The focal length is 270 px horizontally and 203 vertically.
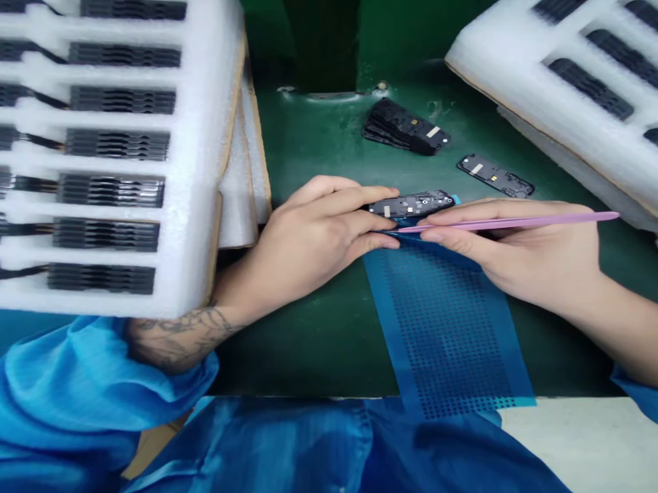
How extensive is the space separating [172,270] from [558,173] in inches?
12.12

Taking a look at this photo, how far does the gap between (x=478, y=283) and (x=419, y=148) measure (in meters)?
0.162

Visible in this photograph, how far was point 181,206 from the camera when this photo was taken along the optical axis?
0.481 feet

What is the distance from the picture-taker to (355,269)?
0.237 metres

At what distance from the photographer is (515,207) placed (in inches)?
6.19

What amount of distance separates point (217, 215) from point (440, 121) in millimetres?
209

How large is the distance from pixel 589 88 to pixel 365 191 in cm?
16.9

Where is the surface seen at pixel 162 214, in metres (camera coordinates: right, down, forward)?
(-0.090, -0.023, 0.148)

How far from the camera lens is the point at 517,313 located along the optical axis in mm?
228

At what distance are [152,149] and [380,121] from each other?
165mm

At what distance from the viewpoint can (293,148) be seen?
0.226 m

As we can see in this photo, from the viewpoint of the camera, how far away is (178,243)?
0.491 feet

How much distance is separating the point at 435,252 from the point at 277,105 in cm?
21.9

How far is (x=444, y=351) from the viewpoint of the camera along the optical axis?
239 millimetres

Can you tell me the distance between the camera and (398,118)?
200mm

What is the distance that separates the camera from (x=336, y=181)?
19.7 cm

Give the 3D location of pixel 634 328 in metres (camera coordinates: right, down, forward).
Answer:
(0.194, 0.068, 0.165)

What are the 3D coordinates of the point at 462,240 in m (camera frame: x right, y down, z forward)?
(0.089, -0.006, 0.174)
